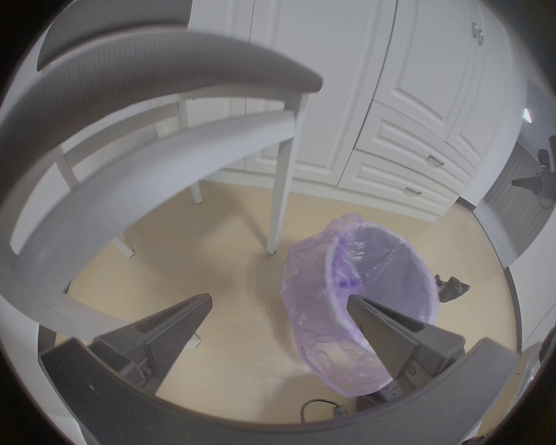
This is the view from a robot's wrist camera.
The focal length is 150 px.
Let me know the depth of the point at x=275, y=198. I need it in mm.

306 millimeters

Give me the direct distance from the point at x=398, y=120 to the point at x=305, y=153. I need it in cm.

36.4 centimeters

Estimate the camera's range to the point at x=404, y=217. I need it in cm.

69.2 centimeters

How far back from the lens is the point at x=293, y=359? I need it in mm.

281 millimeters

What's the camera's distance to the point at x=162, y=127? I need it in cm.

45.8 centimeters

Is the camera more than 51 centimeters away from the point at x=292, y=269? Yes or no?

No

